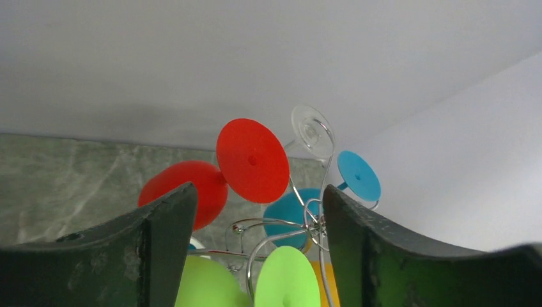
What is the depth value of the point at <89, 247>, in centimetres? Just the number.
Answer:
6.3
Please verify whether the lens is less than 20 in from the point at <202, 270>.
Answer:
yes
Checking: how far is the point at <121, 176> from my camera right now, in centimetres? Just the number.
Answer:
48.1
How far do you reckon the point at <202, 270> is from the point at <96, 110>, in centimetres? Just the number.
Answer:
32.1
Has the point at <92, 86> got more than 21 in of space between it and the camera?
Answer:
no
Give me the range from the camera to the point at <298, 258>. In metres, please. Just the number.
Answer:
0.214
